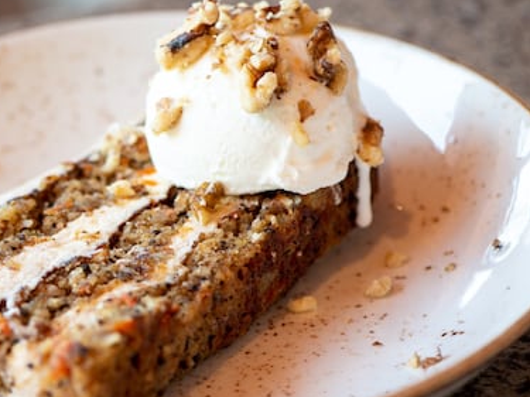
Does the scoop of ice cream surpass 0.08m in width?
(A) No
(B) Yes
(A) No
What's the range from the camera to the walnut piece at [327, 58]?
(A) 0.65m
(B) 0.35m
(B) 0.35m
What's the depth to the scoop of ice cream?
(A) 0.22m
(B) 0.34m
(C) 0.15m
(B) 0.34m
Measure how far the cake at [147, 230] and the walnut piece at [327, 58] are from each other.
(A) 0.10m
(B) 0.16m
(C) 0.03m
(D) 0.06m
(D) 0.06m
